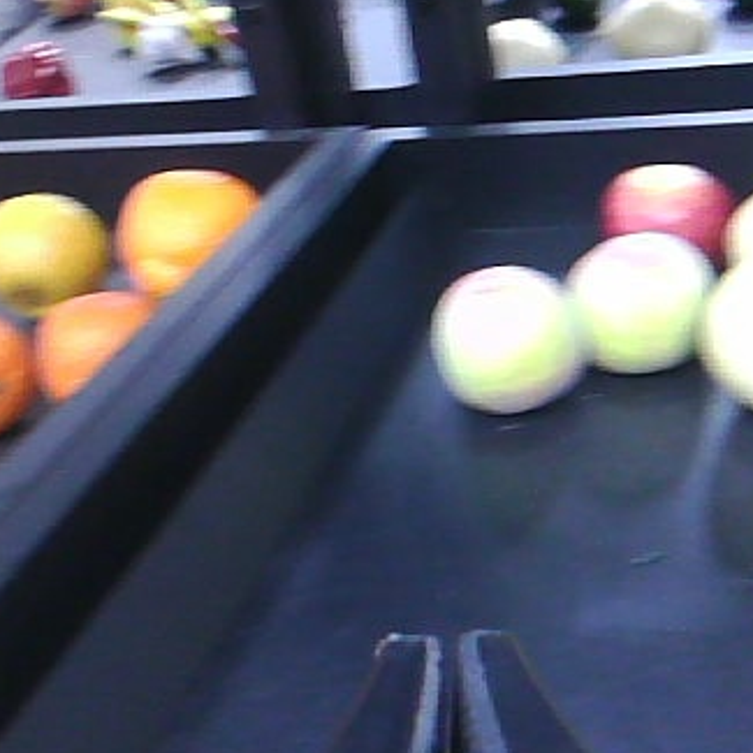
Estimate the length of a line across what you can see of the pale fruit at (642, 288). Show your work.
Real size: about 7.8 cm
Edge pixels: (632, 234), (659, 370)
Apparent size = sqrt((659 - 632)^2 + (370 - 234)^2) = 139 px
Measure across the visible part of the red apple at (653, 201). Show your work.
Real size: about 7.4 cm
Edge pixels: (606, 191), (728, 219)
Apparent size = sqrt((728 - 606)^2 + (219 - 191)^2) = 125 px
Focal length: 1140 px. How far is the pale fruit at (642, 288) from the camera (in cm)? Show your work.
Distance = focal length * real size / apparent size = 1140 * 7.8 / 139 = 64.0 cm
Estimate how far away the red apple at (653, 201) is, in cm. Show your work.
Distance = focal length * real size / apparent size = 1140 * 7.4 / 125 = 67.5 cm
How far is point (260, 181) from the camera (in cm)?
88.3
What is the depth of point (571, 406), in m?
0.62
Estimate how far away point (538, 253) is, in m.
0.80
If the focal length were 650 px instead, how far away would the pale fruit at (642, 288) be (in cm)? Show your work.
Distance = focal length * real size / apparent size = 650 * 7.8 / 139 = 36.5 cm
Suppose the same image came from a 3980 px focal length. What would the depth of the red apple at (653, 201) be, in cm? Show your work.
Distance = focal length * real size / apparent size = 3980 * 7.4 / 125 = 235.6 cm
